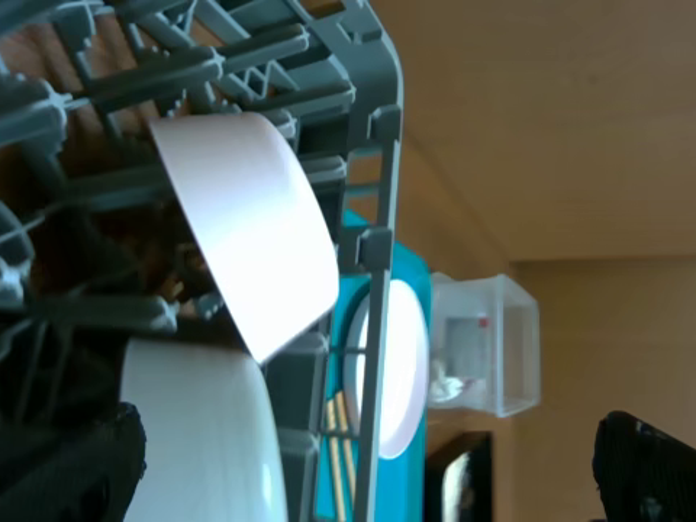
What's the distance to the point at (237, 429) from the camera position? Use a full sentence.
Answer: In this image, the depth of the point at (237, 429) is roughly 166 mm.
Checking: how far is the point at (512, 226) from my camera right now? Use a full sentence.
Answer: The depth of the point at (512, 226) is 947 mm.
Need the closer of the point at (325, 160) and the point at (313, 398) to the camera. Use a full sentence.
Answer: Measured from the camera, the closer of the point at (325, 160) and the point at (313, 398) is the point at (313, 398).
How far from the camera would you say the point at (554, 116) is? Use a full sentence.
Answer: The z-distance from the camera to the point at (554, 116) is 537 mm.
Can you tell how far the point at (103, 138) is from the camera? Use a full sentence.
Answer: The camera sees the point at (103, 138) at a depth of 248 mm.
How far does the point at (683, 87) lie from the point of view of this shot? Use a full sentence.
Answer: From the viewpoint of this photo, the point at (683, 87) is 458 mm away.
